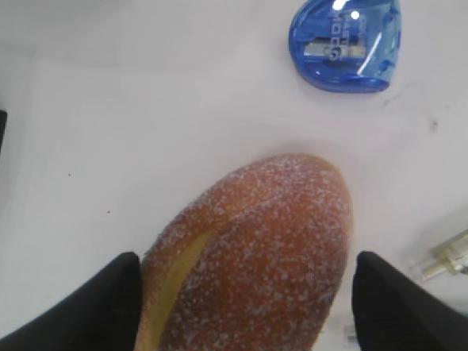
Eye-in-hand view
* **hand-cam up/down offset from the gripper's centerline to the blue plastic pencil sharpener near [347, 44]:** Up: 0.067 metres
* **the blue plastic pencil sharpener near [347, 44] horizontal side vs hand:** Right
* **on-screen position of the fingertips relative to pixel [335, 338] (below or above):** Above
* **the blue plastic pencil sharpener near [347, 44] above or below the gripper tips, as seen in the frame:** Above
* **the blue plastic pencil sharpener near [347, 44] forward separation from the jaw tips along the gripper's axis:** 0.043 metres
